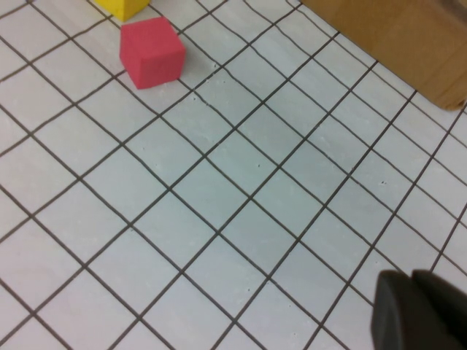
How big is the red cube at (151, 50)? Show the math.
True span ≈ 4.9 cm
Endpoints: (144, 20), (160, 84)
Apparent span = √((160 − 144)² + (84 − 20)²) = 66 px
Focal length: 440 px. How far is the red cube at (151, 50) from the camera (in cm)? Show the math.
Distance from the camera = focal length × true span / apparent span = 440 × 4.9 / 66 = 32.7 cm
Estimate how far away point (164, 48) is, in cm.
32.2
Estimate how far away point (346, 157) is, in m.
0.372
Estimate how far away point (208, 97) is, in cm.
35.9
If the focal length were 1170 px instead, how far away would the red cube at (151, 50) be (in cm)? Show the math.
Distance from the camera = focal length × true span / apparent span = 1170 × 4.9 / 66 = 86.9 cm
